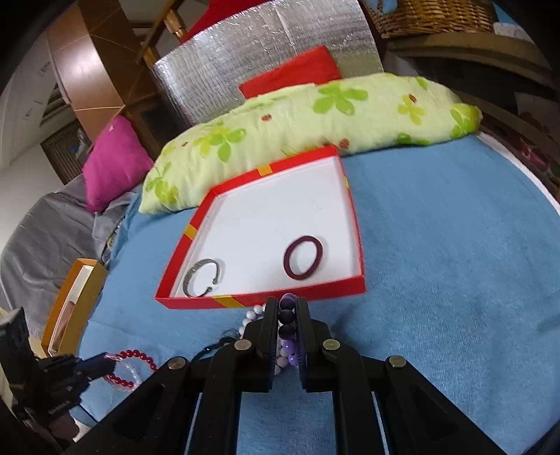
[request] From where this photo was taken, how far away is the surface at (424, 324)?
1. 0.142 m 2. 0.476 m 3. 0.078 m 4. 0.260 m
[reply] 1
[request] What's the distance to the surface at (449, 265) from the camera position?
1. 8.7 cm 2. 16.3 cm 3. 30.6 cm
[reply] 2
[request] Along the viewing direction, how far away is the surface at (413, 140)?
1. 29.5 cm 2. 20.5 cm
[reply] 1
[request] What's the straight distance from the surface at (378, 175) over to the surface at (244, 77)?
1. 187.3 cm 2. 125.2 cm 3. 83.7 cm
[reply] 3
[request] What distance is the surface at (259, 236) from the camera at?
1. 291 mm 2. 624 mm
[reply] 1
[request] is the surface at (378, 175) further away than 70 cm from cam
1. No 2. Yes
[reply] 1
